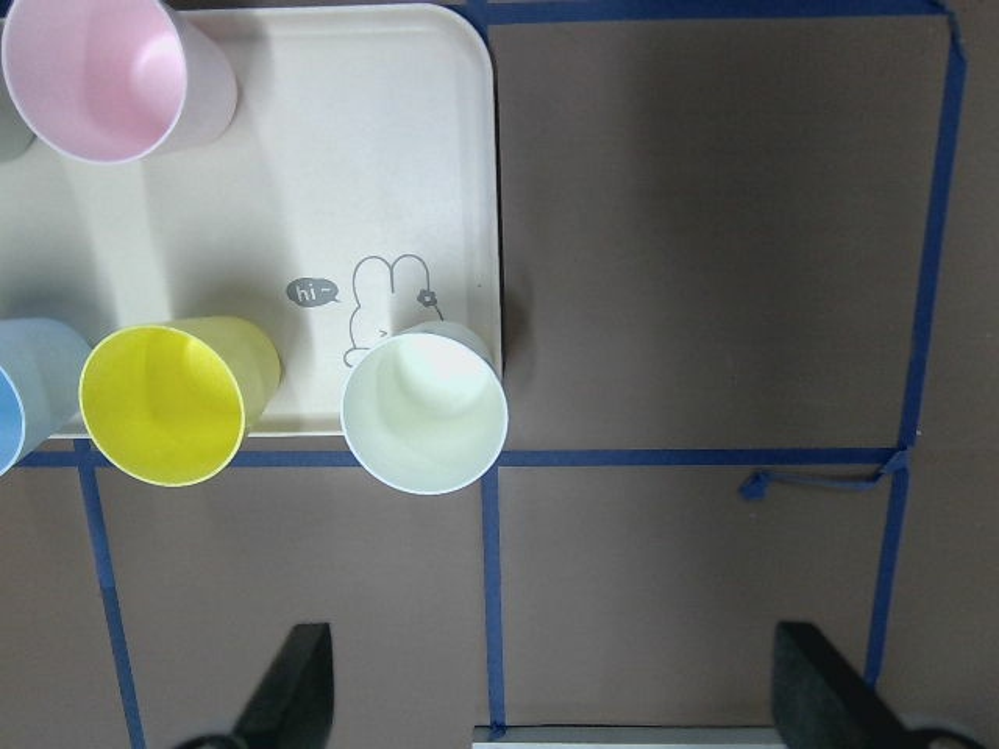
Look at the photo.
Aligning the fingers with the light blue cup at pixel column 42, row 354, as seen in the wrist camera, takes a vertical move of 4.7 cm up.
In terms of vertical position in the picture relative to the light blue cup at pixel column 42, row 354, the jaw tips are further down.
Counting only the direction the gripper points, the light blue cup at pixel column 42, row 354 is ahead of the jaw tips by 20.9 cm.
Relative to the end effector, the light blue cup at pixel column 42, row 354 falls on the left.
